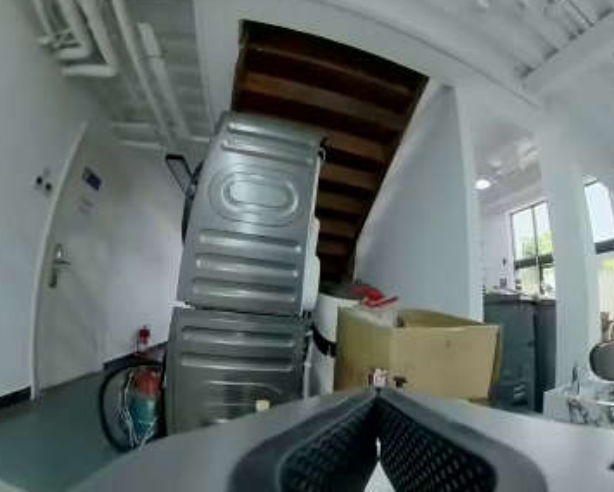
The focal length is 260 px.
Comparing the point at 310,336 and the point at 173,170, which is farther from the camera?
the point at 173,170

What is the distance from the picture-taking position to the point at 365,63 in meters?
1.581

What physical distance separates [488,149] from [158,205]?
413.2 cm

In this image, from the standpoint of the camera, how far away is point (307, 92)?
67.64 inches

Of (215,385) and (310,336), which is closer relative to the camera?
(215,385)

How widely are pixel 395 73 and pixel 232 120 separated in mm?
1245

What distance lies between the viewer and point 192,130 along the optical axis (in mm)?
2537

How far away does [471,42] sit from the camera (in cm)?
122.4

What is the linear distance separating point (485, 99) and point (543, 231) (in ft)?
14.612

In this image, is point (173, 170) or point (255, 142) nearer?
point (255, 142)

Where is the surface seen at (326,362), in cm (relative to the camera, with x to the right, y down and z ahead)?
(9.8, 74.0, 157.8)

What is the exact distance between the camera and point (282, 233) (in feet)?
3.477

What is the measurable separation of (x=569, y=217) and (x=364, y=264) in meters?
1.912

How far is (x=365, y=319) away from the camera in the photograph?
939 mm

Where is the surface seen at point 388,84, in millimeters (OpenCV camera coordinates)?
(505, -1129, 1586)

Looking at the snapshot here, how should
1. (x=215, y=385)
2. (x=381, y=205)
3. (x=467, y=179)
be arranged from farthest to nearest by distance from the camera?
1. (x=381, y=205)
2. (x=467, y=179)
3. (x=215, y=385)

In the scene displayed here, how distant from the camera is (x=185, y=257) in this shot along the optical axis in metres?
0.979

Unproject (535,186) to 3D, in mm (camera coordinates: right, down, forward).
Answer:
(4080, -1184, 3557)

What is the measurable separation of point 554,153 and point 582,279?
0.977 metres

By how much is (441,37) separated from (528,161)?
344.2 cm

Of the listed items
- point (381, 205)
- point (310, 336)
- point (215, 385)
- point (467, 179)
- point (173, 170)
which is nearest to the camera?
point (215, 385)

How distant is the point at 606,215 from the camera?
11.228 feet

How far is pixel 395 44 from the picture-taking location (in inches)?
49.09
